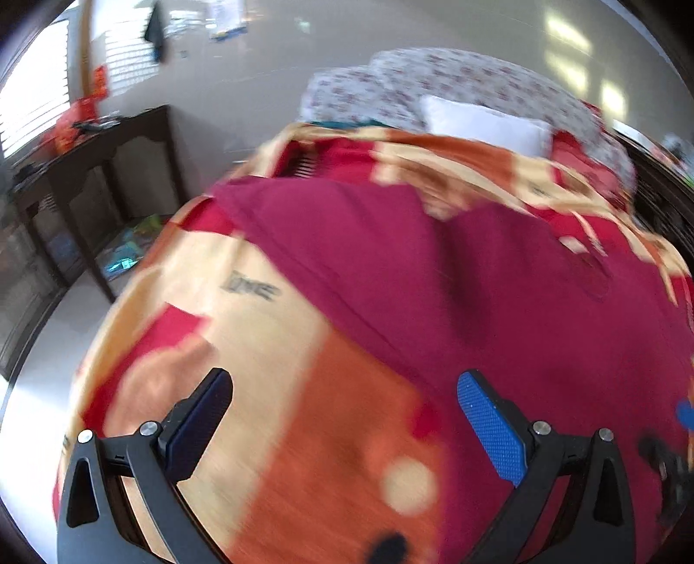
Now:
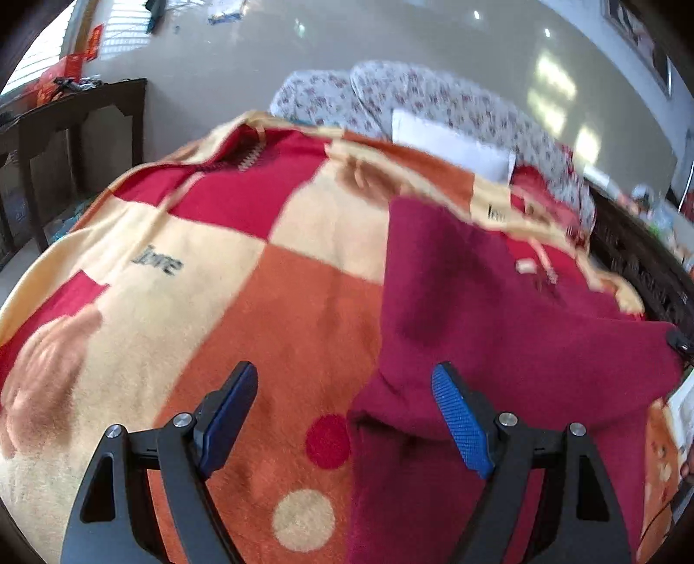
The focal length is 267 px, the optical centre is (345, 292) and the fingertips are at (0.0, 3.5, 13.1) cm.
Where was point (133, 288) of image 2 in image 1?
[234, 315]
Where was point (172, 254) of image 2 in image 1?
[265, 280]
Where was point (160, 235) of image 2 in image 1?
[244, 262]
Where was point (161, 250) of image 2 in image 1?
[252, 276]
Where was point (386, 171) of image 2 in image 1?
[436, 168]
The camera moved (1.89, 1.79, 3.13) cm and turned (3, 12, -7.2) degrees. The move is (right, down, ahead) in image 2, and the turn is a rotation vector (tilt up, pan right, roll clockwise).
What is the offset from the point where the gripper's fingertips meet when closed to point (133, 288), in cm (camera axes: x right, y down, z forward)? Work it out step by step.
Same point in image 1: (234, 315)
Lens distortion: too large to triangulate
Depth: about 14.0 cm
Right of the camera: about -14.5 cm
Down from the camera: about -0.3 cm
From the fingertips = (right, down, depth) - fingertips = (-14.5, -0.3, 14.0) - (0.0, 3.5, 13.1) = (-14.5, -3.8, 0.9) cm
Would the fingertips close on that exact spot? no
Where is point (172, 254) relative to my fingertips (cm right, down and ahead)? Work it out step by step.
Same point in image 1: (265, 280)
Lens distortion: too large to triangulate
Depth: about 17.4 cm
Right of the camera: about -13.3 cm
Down from the camera: about -2.9 cm
From the fingertips = (right, down, depth) - fingertips = (-13.3, -2.9, 17.4) - (0.0, 3.5, 13.1) = (-13.3, -6.4, 4.3) cm
Would the fingertips close on that exact spot? no
